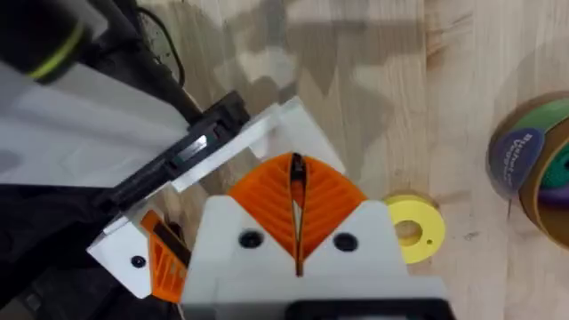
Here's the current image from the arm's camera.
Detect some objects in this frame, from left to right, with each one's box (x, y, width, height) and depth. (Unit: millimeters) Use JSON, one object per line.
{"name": "yellow ring", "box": [384, 195, 61, 69], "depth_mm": 381}
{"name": "round cardboard container", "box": [489, 92, 80, 157], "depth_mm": 331}

